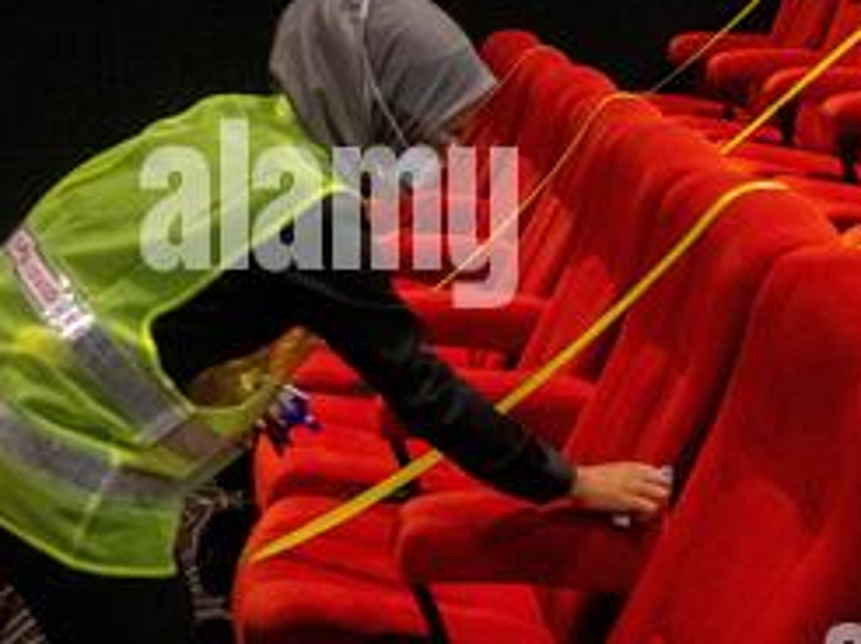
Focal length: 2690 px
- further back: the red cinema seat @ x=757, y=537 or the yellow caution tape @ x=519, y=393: The yellow caution tape.
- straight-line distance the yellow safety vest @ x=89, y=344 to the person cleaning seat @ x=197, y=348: 0.13 m.
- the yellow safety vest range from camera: 3.25 m.
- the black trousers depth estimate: 3.29 m.
